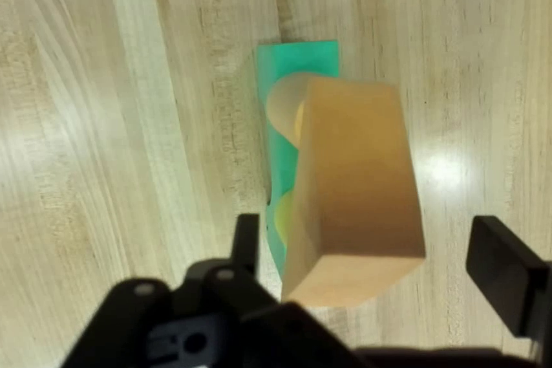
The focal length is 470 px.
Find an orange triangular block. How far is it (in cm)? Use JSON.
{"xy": [362, 166], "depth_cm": 16.7}
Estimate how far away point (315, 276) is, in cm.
16.9
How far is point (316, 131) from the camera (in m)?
0.17
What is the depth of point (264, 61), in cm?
29.6
